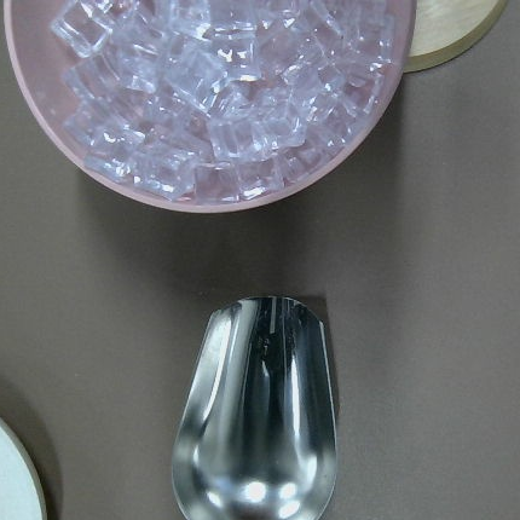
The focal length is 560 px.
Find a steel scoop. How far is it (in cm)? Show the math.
Position in the image: (255, 450)
Edge pixels: (177, 438), (335, 438)
Size in the image = 335 - 177 = 158 px
Real size: about 9.4 cm
Distance = focal length * real size / size in the image = 560 * 9.4 / 158 = 33.3 cm
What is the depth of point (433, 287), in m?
0.356
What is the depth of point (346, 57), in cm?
28.9
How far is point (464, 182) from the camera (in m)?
0.353
